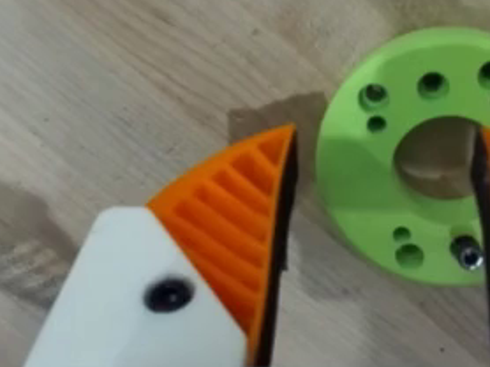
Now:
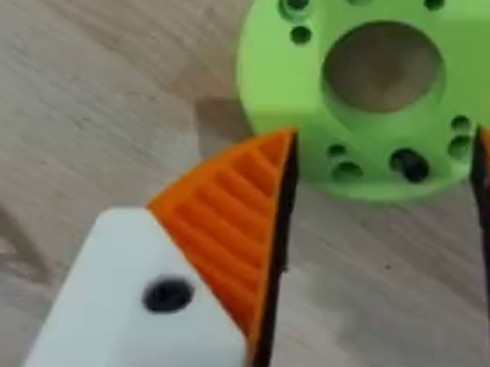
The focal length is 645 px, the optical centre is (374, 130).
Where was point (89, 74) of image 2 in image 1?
[182, 147]
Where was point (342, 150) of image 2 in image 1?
[407, 233]
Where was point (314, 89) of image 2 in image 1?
[385, 174]
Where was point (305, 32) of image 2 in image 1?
[380, 122]
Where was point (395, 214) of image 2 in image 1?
[452, 297]
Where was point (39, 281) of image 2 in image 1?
hidden
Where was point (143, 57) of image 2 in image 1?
[232, 135]
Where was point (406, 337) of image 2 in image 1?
out of view
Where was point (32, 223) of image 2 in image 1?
hidden
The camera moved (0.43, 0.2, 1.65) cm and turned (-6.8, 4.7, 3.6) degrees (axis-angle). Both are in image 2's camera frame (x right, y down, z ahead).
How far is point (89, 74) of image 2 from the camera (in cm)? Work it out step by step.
Match in image 1: (182, 147)
Lens distortion: small
Without the rotation = (182, 147) rotated by (6.8, -4.7, -3.6) degrees = (121, 84)
Disparity in x = 121 − 89 = 32 px
Pixels from centre = 121 − 374 = -253 px
Depth = (focal length × move right − pixels from centre × move ahead) / disparity = (645 × 0.43 − (-253) × 1.65) / 32 = (277.35 − (-417.45)) / 32 = 694.8 / 32 = 21.7 cm
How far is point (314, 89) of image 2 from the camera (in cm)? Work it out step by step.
Match in image 1: (385, 174)
Lens distortion: small
Without the rotation = (385, 174) rotated by (6.8, -4.7, -3.6) degrees = (332, 98)
Disparity in x = 332 − 314 = 18 px
Pixels from centre = 332 − 374 = -42 px
Depth = (focal length × move right − pixels from centre × move ahead) / disparity = (645 × 0.43 − (-42) × 1.65) / 18 = (277.35 − (-69.3)) / 18 = 346.65 / 18 = 19.3 cm
